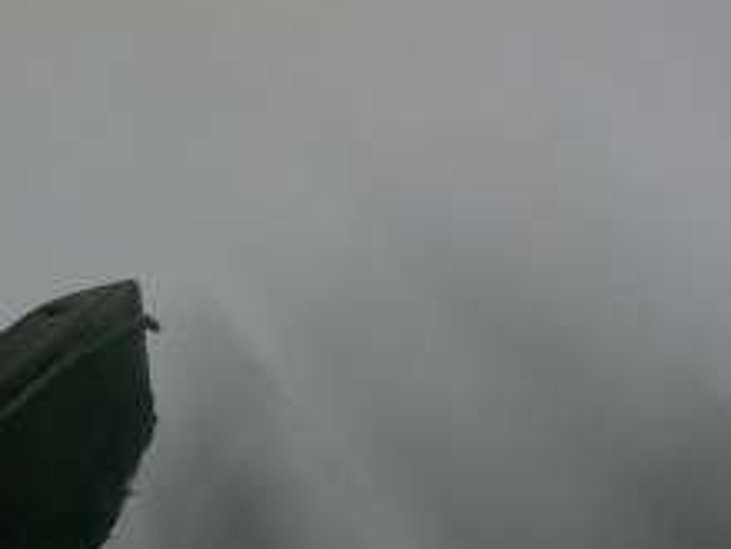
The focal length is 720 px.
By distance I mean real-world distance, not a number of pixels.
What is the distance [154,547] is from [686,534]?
0.241 feet

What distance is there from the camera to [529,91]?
0.464ft

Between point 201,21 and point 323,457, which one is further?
point 201,21

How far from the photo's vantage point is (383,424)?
0.356 feet

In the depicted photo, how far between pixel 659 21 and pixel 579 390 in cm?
8.7

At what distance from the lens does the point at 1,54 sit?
165 mm

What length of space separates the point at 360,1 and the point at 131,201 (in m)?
0.068

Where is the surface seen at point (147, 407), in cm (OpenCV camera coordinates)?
(-2.6, 1.6, 8.7)

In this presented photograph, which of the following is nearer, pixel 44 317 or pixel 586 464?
pixel 44 317

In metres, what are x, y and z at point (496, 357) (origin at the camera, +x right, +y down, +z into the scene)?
(0.021, 0.013, 0.112)

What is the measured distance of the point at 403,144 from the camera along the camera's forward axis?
13.8 cm

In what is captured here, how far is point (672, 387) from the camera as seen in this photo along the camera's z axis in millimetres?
106

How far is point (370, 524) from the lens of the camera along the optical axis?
0.331 ft

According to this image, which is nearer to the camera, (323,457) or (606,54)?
(323,457)

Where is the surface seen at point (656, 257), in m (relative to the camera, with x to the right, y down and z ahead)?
(0.049, -0.003, 0.118)

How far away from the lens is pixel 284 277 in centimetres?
12.4

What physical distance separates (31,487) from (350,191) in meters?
0.079

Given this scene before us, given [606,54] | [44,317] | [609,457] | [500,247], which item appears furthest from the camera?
[606,54]

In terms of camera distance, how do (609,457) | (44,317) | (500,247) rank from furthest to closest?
(500,247), (609,457), (44,317)

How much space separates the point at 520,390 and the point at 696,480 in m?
0.028

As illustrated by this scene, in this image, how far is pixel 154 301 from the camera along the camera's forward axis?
0.125 m

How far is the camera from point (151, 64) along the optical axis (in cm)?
15.7
